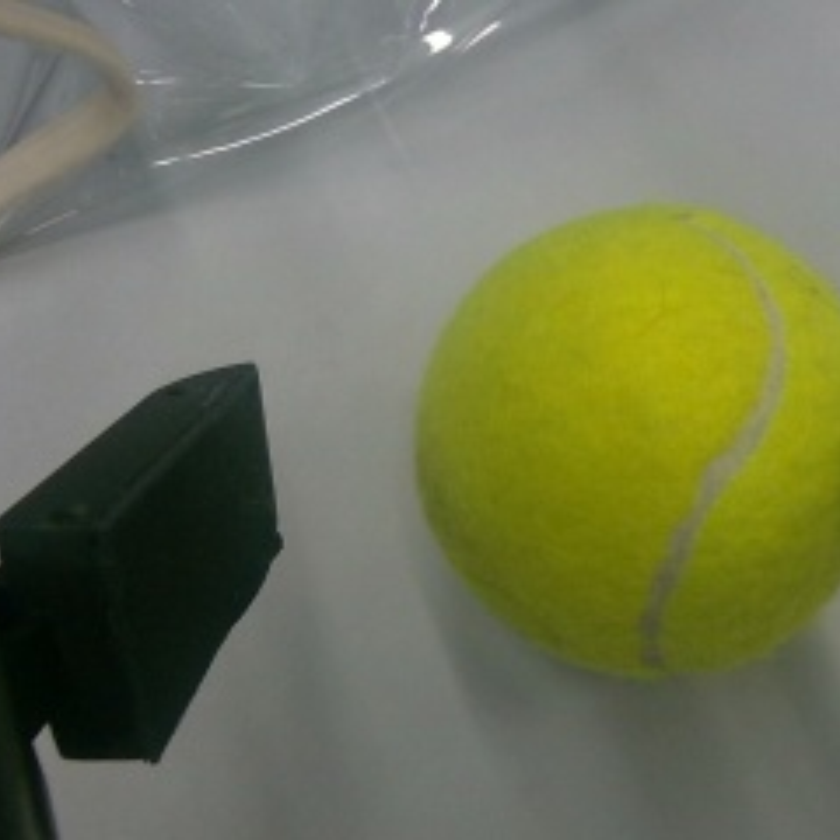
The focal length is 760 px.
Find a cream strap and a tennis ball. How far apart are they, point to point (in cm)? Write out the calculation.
Cream strap: pixel (75, 138), depth ≈ 15.7 cm
Tennis ball: pixel (652, 421), depth ≈ 8.7 cm
Difference across the image ≈ 12.3 cm
Depth difference = 15.7 − 8.7 = 7.0 cm
Distance = √(difference across the image² + depth difference²) = √(12.3² + 7.0²) = 14.2 cm
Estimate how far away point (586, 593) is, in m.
0.092
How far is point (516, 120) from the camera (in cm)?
17.6
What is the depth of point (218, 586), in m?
0.086
